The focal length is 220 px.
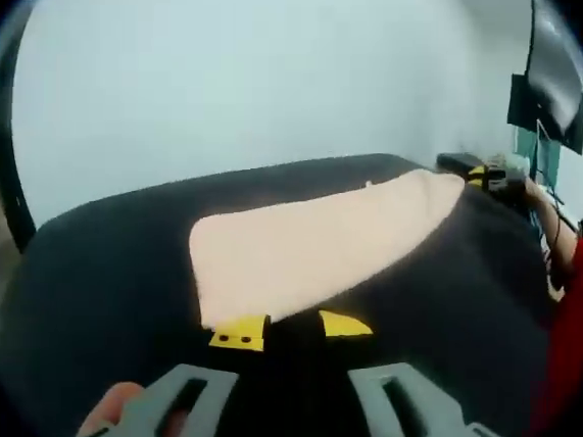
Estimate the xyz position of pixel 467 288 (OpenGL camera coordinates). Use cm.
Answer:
(20.4, -8.1, -17.9)

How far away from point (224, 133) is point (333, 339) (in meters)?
0.477

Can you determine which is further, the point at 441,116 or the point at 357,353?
the point at 441,116

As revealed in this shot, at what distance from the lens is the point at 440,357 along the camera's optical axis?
0.378ft

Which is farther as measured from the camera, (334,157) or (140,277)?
(334,157)

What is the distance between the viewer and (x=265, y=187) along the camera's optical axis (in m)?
0.412

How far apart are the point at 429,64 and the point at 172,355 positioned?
128.9cm

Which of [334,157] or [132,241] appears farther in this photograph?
[334,157]

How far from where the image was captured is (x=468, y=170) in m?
1.052

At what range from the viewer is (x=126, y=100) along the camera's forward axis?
0.287m

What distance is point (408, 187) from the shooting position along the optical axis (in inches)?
17.26

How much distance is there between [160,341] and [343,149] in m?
0.691

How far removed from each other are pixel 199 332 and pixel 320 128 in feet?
1.928

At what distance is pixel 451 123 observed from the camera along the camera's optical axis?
1.026 meters

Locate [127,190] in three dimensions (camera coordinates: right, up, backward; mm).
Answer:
(-364, 62, -375)

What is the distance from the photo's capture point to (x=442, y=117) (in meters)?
0.940

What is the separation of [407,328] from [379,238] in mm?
140

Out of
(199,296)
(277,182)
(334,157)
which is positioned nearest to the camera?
(199,296)

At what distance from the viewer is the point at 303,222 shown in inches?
11.45

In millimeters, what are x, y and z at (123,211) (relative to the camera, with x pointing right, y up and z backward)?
(-307, 12, -306)

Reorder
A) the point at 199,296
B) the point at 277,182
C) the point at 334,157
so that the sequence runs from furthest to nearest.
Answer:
1. the point at 334,157
2. the point at 277,182
3. the point at 199,296

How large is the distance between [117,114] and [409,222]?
0.578 metres

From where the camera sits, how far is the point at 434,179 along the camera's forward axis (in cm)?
52.0
